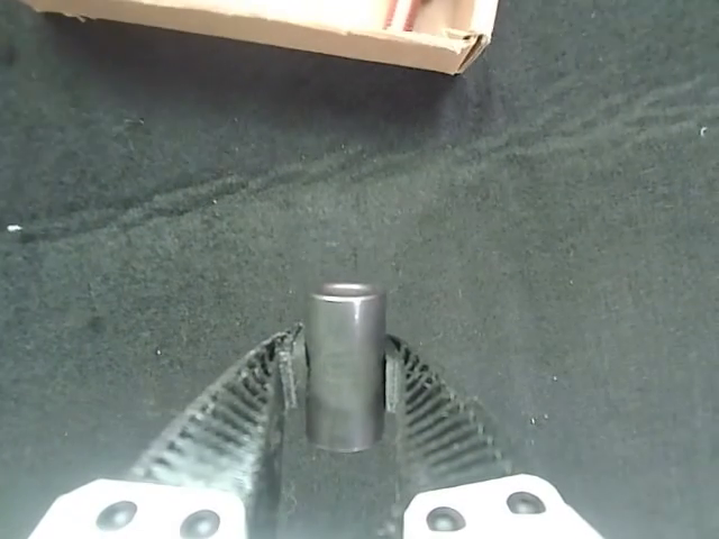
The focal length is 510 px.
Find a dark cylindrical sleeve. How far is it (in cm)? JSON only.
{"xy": [346, 338], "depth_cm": 11.8}
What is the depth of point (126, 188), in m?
0.190
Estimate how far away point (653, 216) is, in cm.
18.1
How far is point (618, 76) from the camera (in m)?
0.176
